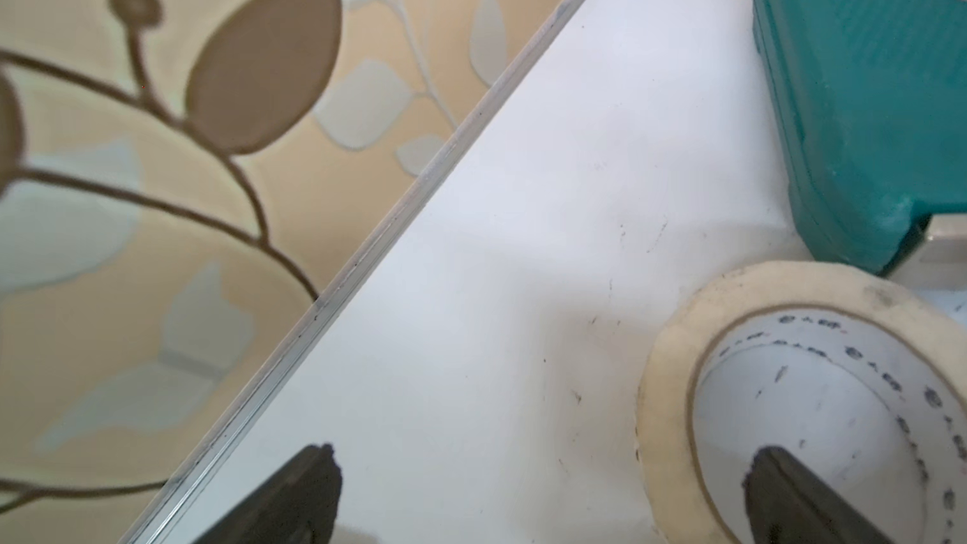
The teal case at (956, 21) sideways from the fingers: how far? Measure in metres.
right: 0.167 m
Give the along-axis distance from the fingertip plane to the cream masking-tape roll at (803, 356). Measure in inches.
~2.7 in
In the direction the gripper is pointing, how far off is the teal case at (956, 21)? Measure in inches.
~5.0 in
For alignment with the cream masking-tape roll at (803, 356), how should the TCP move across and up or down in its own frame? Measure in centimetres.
right: 10.5 cm and down: 3.4 cm
